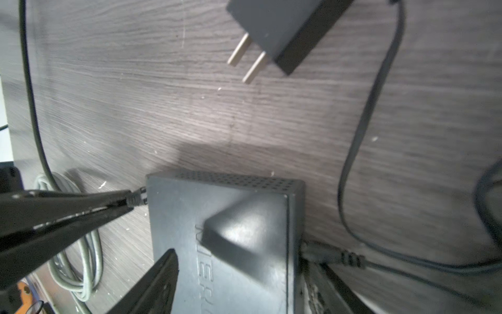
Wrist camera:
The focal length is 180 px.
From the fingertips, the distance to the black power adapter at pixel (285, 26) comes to 10.2cm.
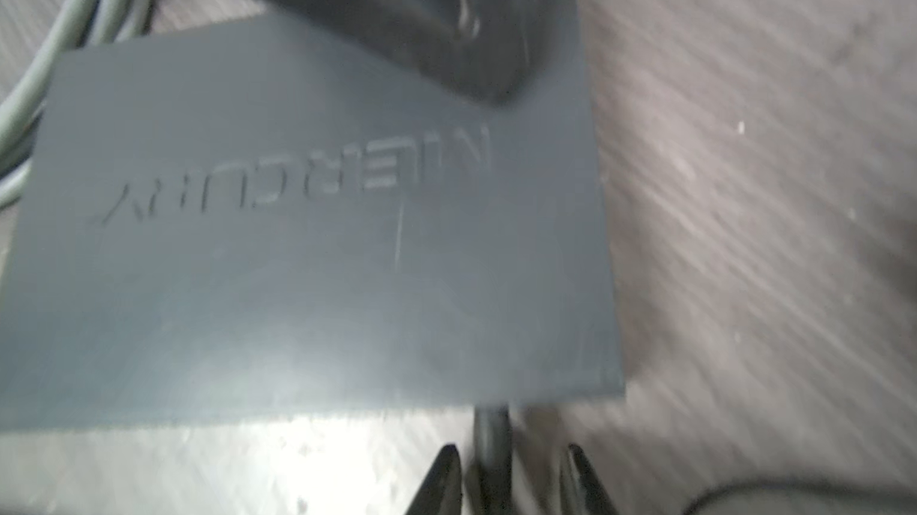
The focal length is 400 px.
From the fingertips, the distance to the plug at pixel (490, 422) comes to 0.9cm.
